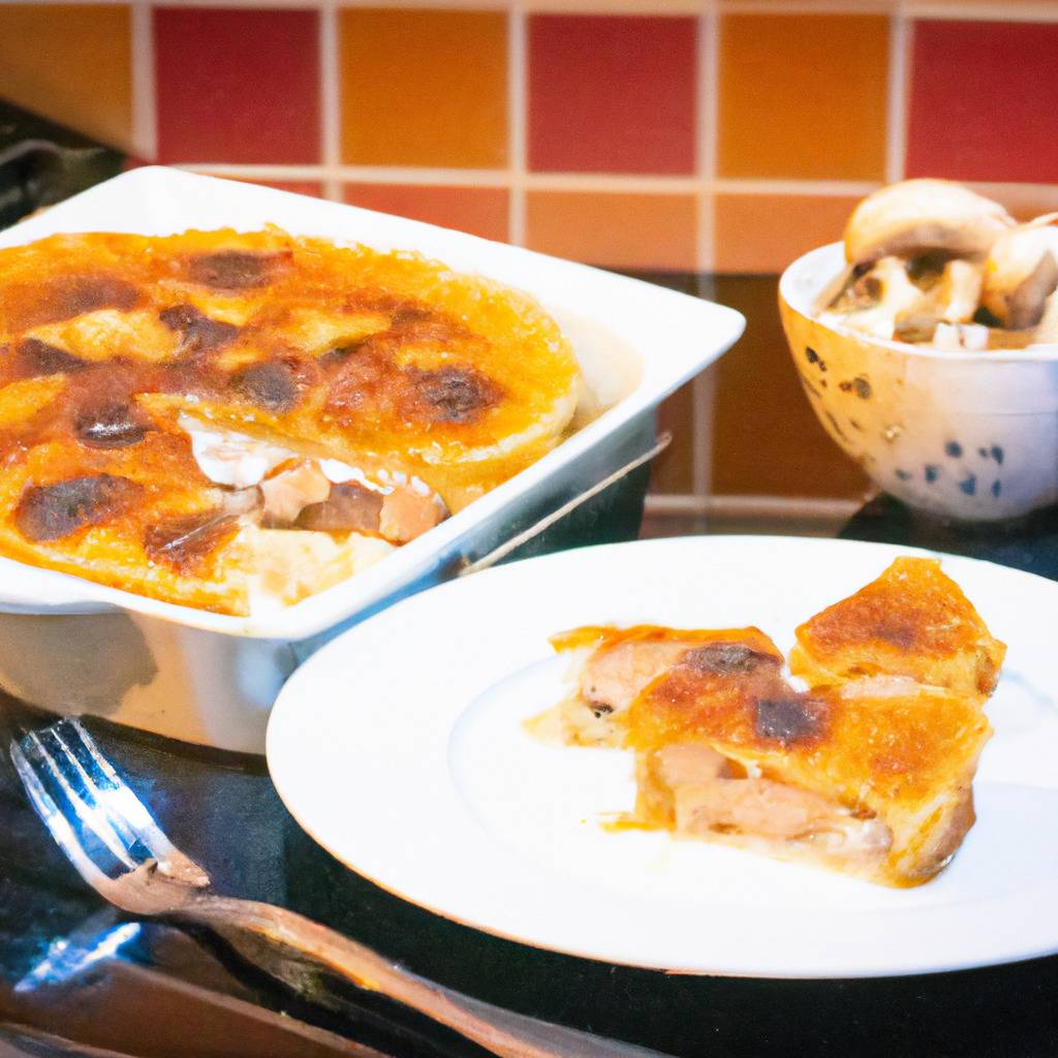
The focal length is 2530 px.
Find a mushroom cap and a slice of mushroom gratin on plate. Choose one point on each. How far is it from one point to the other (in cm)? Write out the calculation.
Mushroom cap: pixel (924, 222), depth: about 82.8 cm
Slice of mushroom gratin on plate: pixel (794, 740), depth: about 66.3 cm
Gap across the image: about 16.6 cm
Depth gap = 82.8 - 66.3 = 16.5 cm
Distance = sqrt(gap across the image^2 + depth gap^2) = sqrt(16.6^2 + 16.5^2) = 23.4 cm
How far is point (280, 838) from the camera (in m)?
0.700
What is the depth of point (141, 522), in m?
0.761
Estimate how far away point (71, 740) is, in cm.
73.0
